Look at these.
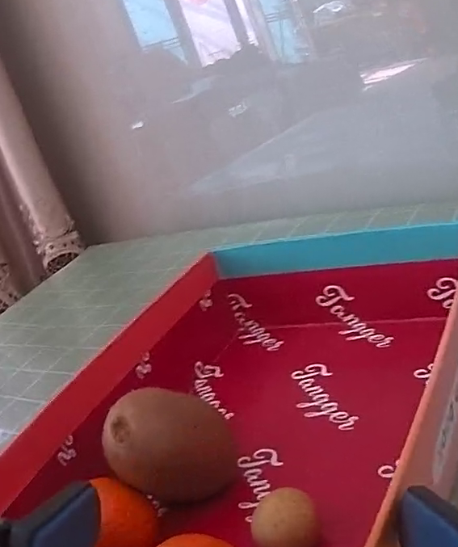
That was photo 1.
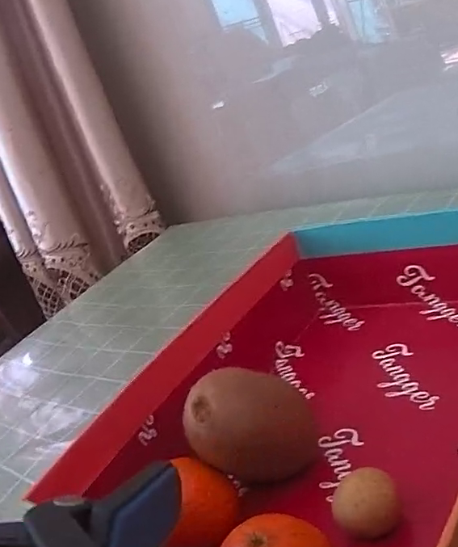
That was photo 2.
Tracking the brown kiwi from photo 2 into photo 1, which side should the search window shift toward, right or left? Left
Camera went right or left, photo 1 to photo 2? Left
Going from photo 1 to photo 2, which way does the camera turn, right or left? Left
